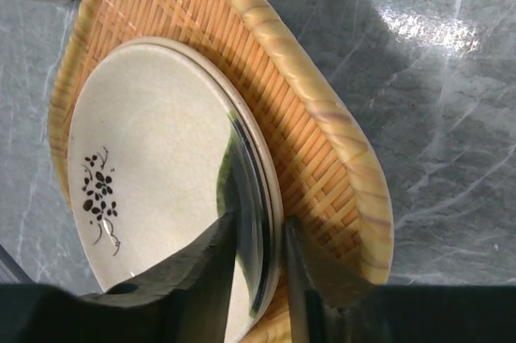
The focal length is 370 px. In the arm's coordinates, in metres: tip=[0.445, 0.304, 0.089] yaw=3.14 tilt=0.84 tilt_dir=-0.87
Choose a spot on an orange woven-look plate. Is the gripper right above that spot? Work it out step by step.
Orange woven-look plate: pixel (197, 0)
Where the gripper would land: (258, 222)
Offset right in the picture ≈ -0.034 m
Offset up in the picture ≈ 0.088 m
Picture right, in the arm's axes = (cos(yaw), sin(yaw)) = (cos(3.14), sin(3.14)) = (-1.000, 0.002)
Picture up, in the arm's axes = (-sin(yaw), cos(yaw)) = (-0.002, -1.000)
Move = offset right × picture right + offset up × picture up = -0.034 × (-1.000, 0.002) + 0.088 × (-0.002, -1.000) = (0.034, -0.088) m
New position = tip + move = (0.445, 0.304) + (0.034, -0.088) = (0.479, 0.216) m
Length of the move = √(0.034² + (-0.088)²) = 0.094 m
Lined up (within 0.02 m)? 0.094 ≥ 0.02, so no
